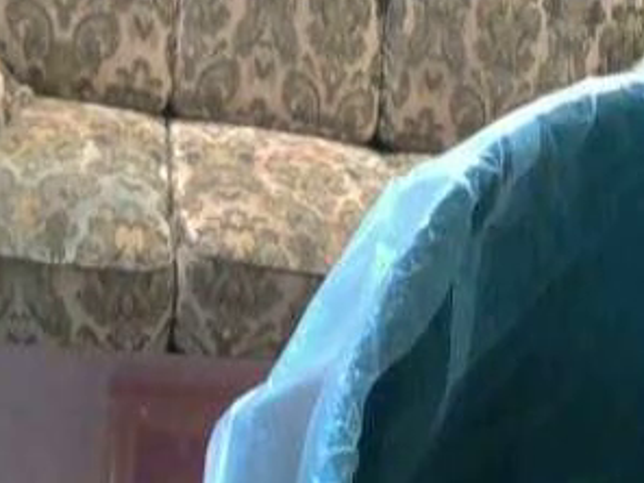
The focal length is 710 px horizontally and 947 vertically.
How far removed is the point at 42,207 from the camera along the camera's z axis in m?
1.189

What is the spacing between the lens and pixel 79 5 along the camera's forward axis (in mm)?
1603

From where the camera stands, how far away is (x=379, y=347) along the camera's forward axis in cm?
21.5

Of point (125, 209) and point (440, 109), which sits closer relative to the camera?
point (125, 209)

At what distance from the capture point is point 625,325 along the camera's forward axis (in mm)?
300

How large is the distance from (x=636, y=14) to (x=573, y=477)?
1.879 m

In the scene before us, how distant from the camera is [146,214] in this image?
1.271 m

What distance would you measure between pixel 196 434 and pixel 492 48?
4.497 ft

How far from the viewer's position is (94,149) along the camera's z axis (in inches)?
56.05

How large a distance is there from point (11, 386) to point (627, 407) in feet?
2.119

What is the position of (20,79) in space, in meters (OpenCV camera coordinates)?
(-0.691, -0.278, 1.576)

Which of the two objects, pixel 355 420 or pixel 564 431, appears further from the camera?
pixel 564 431

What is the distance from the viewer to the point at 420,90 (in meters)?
1.853

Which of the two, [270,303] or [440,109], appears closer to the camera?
[270,303]

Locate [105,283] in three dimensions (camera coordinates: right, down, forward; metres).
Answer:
(-0.375, 0.054, 1.187)

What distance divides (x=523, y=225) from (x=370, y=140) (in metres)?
1.612

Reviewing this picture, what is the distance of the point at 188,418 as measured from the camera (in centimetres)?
75.9
